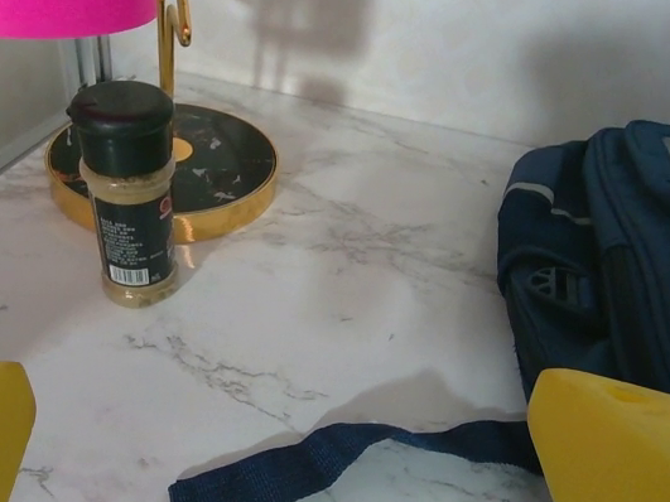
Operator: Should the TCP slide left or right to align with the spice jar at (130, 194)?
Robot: left
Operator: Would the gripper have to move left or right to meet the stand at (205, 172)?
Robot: left
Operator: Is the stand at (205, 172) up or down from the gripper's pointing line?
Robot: down
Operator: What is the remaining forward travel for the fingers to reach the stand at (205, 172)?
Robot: 237 mm
